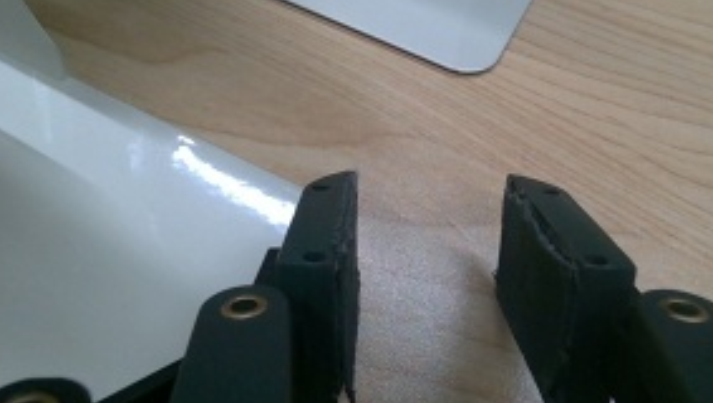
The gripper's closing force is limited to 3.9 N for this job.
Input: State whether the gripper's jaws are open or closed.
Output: The gripper's jaws are open, with a clear gap between them.
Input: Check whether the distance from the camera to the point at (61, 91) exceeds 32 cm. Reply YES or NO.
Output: NO
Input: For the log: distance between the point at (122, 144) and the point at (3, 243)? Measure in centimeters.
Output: Roughly 3.1 cm
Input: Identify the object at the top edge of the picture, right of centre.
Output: It is a flat, pale grey or white panel with a rounded corner.
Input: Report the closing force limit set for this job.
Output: The closing force limit is 3.9 N.
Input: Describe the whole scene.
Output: Two black gripper fingers reach in from the bottom of the view over a light wood-grain surface. A glossy white object with a bright reflection fills the left side, and a flat pale panel with a rounded corner sits at the top.
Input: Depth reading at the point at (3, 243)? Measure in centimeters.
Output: Roughly 11.2 cm
